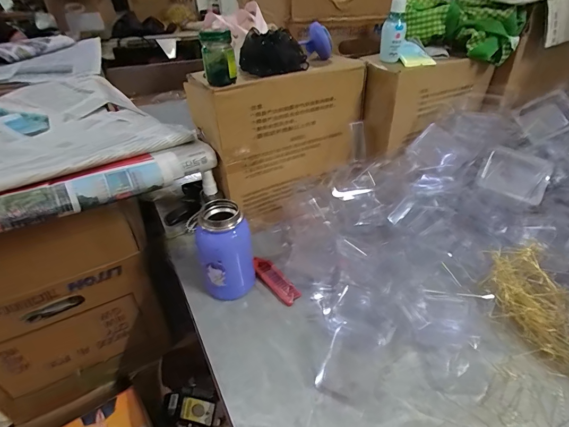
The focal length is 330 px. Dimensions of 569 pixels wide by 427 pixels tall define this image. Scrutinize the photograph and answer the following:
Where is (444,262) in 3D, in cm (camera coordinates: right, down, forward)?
(24.5, 7.5, 49.1)

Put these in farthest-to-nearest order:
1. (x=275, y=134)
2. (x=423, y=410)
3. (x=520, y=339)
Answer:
(x=275, y=134), (x=520, y=339), (x=423, y=410)

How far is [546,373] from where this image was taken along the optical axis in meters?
0.395

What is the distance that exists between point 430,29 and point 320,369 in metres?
0.630

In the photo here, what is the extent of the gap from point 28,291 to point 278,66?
0.532 m

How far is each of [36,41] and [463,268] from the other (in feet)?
5.265

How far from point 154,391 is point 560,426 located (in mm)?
699

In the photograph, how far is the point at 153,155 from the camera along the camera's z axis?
524 millimetres

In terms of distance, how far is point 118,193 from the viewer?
0.464 metres

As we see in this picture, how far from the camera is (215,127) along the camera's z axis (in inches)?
19.48

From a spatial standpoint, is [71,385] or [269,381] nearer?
[269,381]

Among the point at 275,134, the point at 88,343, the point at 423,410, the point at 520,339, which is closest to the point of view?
the point at 423,410

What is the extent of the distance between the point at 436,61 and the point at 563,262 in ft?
1.257

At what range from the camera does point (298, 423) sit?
14.36 inches

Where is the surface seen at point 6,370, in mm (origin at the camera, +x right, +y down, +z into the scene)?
(-489, 278, 620)

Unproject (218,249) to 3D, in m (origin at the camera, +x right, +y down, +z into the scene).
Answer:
(-0.085, 0.047, 0.439)

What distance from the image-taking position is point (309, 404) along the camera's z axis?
0.379m

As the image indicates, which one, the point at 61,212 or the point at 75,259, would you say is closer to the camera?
the point at 61,212

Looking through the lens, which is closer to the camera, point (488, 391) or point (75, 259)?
point (488, 391)

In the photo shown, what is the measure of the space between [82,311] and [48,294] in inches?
2.85

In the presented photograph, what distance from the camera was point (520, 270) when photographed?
1.447 ft

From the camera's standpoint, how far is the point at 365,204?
1.875 ft

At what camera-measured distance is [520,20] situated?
56.5 cm
